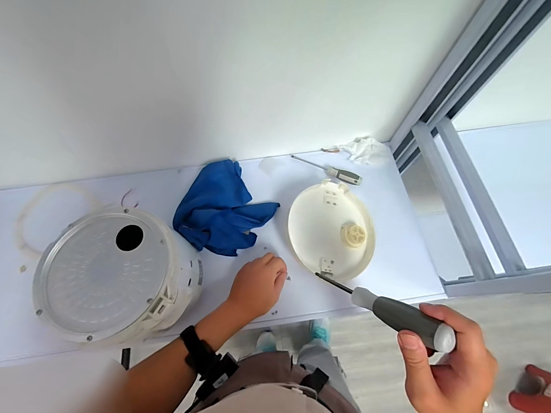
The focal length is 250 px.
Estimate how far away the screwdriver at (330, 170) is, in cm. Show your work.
Edges: (291, 157), (361, 181)
True size parallel to the image plane ≈ 18.8 cm
Apparent size = √((361 - 291)² + (181 - 157)²) = 74 px
Distance from the camera = focal length × true size / apparent size = 250 × 18.8 / 74 = 63.5 cm
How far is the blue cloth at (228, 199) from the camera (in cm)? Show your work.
Edges: (237, 161), (186, 239)
True size parallel to the image plane ≈ 21.2 cm
Apparent size = √((237 - 186)² + (239 - 161)²) = 93 px
Distance from the camera = focal length × true size / apparent size = 250 × 21.2 / 93 = 57.0 cm
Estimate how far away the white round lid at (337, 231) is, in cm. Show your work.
Edges: (341, 182), (341, 283)
True size parallel to the image plane ≈ 21.7 cm
Apparent size = 283 - 182 = 101 px
Distance from the camera = focal length × true size / apparent size = 250 × 21.7 / 101 = 53.7 cm
